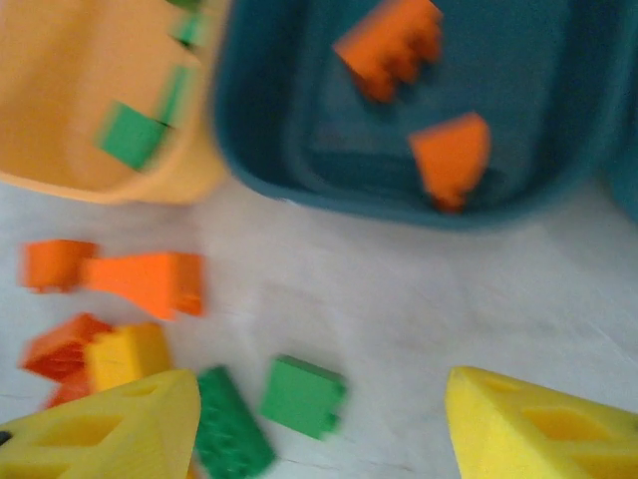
Operator: Let me know whether the spot at [313, 70] is farther from the camera than 0.5 metres. Reply YES or NO.
Robot: NO
Operator: Let me know whether the dark green brick @ [231, 429] is farther from the camera than 0.11 metres. Reply YES or NO.
Robot: YES
Operator: Let me know whether the spot at [323, 151] is farther from the camera than 0.5 metres. Reply YES or NO.
Robot: NO
Operator: Let me know whether the spot at [115, 65] is farther from the camera than 0.17 metres. Reply YES or NO.
Robot: YES
Operator: Let me know whether the spot at [362, 76] is farther from the camera than 0.1 metres. Reply YES or NO.
Robot: YES
Operator: Let me know whether the spot at [623, 300] is farther from the camera than 0.32 metres. Reply YES or NO.
Robot: NO
